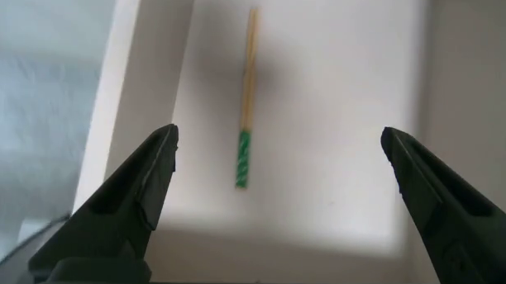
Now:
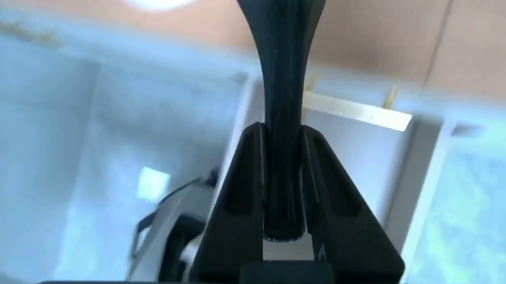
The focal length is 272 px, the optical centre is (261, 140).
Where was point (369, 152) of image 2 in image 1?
[367, 107]
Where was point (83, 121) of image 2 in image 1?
out of view
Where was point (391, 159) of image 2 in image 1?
[400, 114]
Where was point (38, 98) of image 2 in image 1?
out of view
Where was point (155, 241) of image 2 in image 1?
out of view
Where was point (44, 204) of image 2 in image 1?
out of view
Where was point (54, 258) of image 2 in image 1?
out of view
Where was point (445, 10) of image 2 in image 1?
out of view
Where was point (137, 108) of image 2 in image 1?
out of view
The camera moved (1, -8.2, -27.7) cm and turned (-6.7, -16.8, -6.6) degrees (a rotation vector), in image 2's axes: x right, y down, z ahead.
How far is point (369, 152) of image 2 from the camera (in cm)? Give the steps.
Same point in image 1: (367, 107)
Lens distortion: small
Without the rotation = (367, 107) rotated by (6.7, 16.8, 6.6) degrees = (484, 85)
Shift in x = 484 − 369 = 115 px
Pixels from centre = 484 − 261 = 223 px
Depth = (focal length × move right − pixels from centre × move ahead) ÷ shift = (272 × 1 − 223 × (-27.7)) ÷ 115 = (272 − (-6177.1)) ÷ 115 = 6449.1 ÷ 115 = 56.1 cm
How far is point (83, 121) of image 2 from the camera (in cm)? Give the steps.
Same point in image 1: out of view, so can't triangulate
Estimated depth ≈ 117.4 cm
